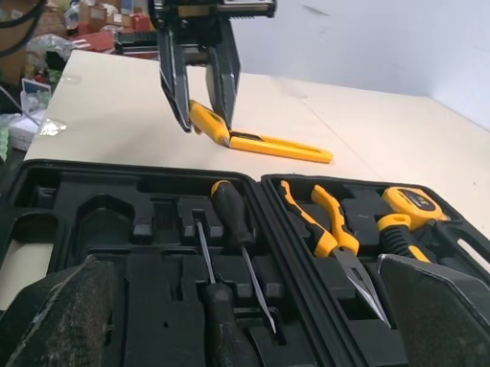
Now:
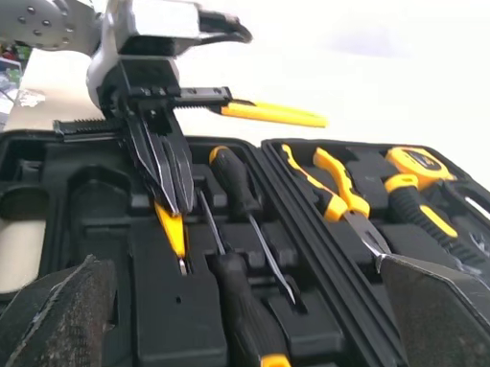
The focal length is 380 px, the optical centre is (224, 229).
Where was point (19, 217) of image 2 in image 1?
[30, 240]
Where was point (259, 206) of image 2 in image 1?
[252, 239]
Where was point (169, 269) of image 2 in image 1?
[161, 295]
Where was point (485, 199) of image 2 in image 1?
[476, 241]
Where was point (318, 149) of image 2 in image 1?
[316, 186]
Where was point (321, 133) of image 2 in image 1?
[323, 169]
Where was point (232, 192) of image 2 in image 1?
[228, 224]
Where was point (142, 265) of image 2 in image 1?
[136, 291]
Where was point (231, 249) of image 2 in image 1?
[221, 279]
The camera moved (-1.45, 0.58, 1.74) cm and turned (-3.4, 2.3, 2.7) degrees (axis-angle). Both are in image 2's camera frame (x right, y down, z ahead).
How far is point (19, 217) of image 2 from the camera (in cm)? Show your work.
Match in image 1: (30, 240)
Lens distortion: small
Without the rotation = (30, 240) rotated by (3.4, -2.3, -2.7) degrees = (11, 227)
Shift in y = 227 - 217 = 10 px
Pixels from centre = 227 - 229 = -2 px
Depth = (focal length · move down - pixels from centre · move ahead) / shift = (380 · 0.58 - (-2) · 1.74) / 10 = (220.4 - (-3.48)) / 10 = 223.88 / 10 = 22.4 cm
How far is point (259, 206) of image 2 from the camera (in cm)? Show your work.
Match in image 1: (252, 239)
Lens distortion: small
Without the rotation = (252, 239) rotated by (3.4, -2.3, -2.7) degrees = (237, 215)
Shift in x = 237 - 259 = -22 px
Pixels from centre = 237 - 224 = 13 px
Depth = (focal length · move right - pixels from centre · move ahead) / shift = (380 · (-1.45) - 13 · 1.74) / (-22) = (-551 - 22.62) / (-22) = -573.62 / (-22) = 26.1 cm
